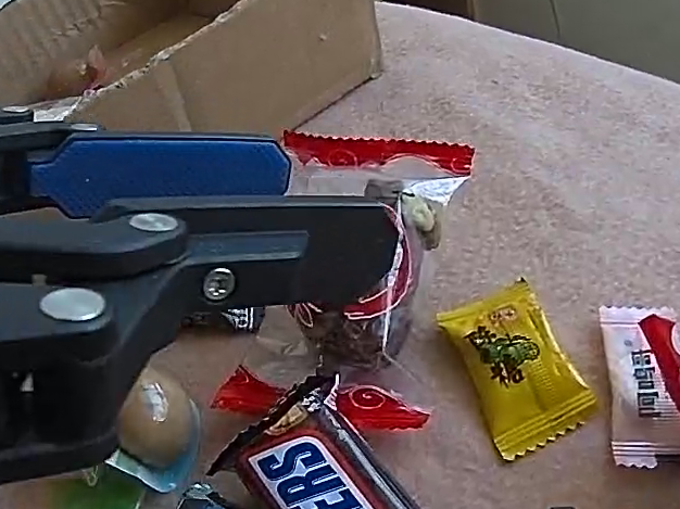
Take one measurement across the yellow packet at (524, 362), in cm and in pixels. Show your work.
Real size ≈ 2.4 cm
Opposite edges: (475, 387), (559, 345)
Size in pixels = √((559 − 475)² + (387 − 345)²) = 94 px
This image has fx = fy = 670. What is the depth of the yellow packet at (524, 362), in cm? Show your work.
Distance from the camera = focal length × real size / size in pixels = 670 × 2.4 / 94 = 17.1 cm
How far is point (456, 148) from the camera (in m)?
0.180
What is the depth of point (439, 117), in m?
0.243
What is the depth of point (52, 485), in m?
0.170
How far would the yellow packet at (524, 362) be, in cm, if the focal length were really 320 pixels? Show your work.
Distance from the camera = focal length × real size / size in pixels = 320 × 2.4 / 94 = 8.2 cm
